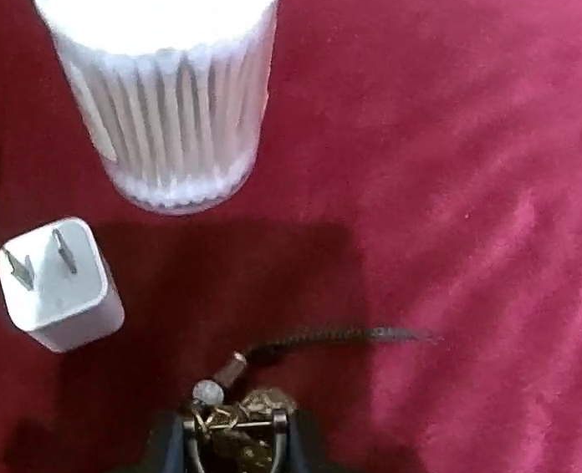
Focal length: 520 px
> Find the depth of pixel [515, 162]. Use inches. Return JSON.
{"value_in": 7.7}
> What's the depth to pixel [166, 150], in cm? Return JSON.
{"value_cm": 13.7}
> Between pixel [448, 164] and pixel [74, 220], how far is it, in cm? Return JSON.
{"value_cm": 13.4}
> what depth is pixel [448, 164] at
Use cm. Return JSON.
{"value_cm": 18.9}
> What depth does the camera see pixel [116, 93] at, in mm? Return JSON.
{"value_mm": 113}
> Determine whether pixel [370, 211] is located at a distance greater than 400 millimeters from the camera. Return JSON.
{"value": false}
